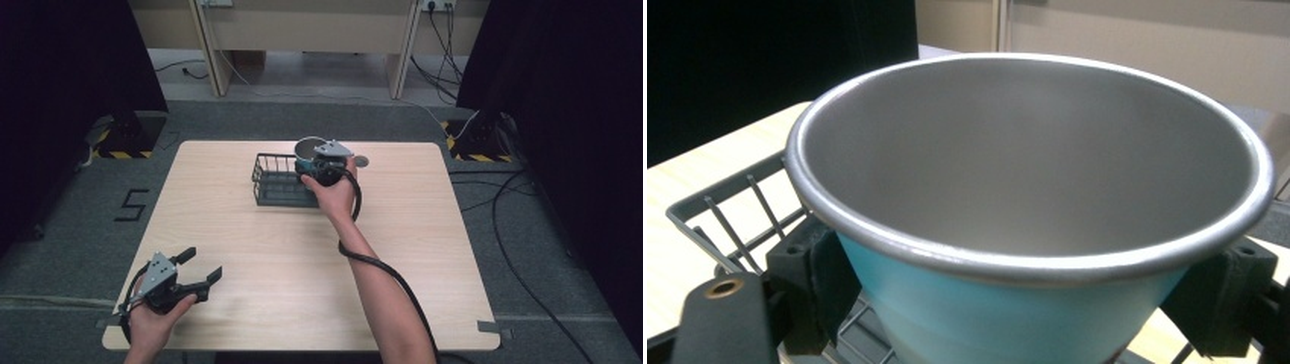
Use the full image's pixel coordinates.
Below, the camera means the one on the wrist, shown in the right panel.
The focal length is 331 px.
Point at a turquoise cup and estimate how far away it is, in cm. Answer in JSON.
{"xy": [1011, 302], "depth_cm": 4.6}
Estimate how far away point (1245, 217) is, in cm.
4.6
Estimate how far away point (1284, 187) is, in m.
1.279
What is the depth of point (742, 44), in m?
0.842
